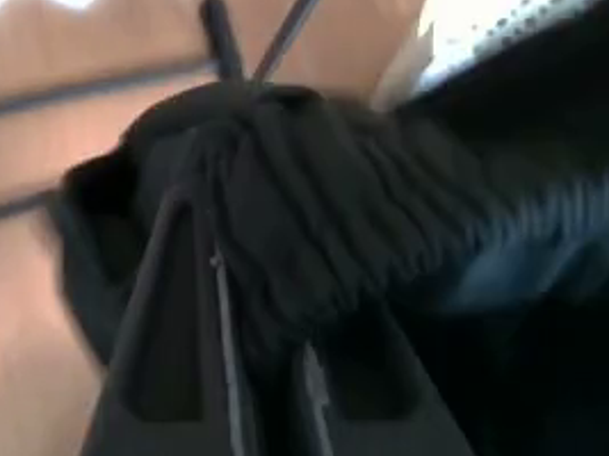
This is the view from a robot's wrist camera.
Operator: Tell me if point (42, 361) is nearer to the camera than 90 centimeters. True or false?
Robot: false
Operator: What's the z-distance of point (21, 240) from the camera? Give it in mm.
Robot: about 1112 millimeters
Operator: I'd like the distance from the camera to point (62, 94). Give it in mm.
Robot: about 1162 millimeters
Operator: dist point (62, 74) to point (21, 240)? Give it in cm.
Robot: about 28.4 centimeters
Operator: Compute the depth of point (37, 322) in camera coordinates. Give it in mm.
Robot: about 1098 millimeters
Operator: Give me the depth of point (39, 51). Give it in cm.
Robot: about 117.6 centimeters
